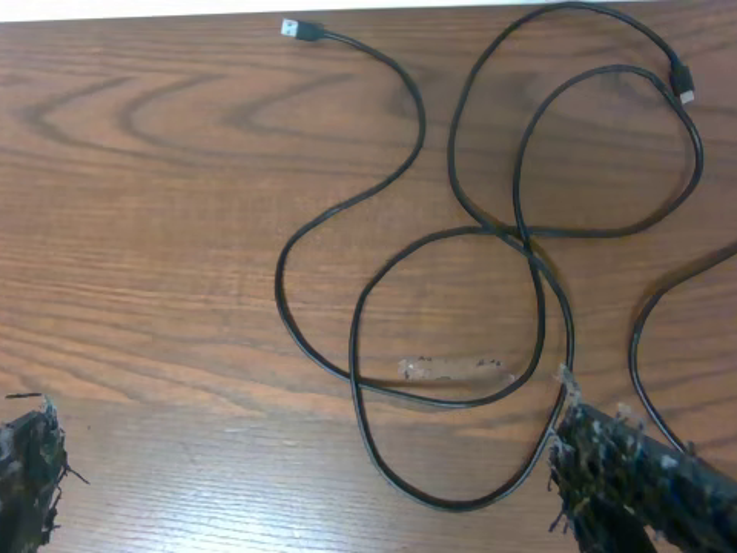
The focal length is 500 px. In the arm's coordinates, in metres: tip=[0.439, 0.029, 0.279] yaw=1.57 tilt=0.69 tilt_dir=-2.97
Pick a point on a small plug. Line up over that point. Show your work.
Small plug: pixel (684, 85)
Where the gripper would land: (350, 417)
Error right in the image ≈ 0.257 m
Error up in the image ≈ 0.243 m
Image right, in the arm's axes = (cos(yaw), sin(yaw)) = (cos(1.57), sin(1.57)) = (0.001, 1.000)
Image up, in the arm's axes = (-sin(yaw), cos(yaw)) = (-1.000, 0.001)
Move = error right × image right + error up × image up = 0.257 × (0.001, 1.000) + 0.243 × (-1.000, 0.001) = (-0.243, 0.257) m
Target = tip + move = (0.439, 0.029) + (-0.243, 0.257) = (0.196, 0.286) m
Distance to move = √((-0.243)² + 0.257²) = 0.354 m
Lined up already (within 0.02 m)? 0.354 ≥ 0.02, so no
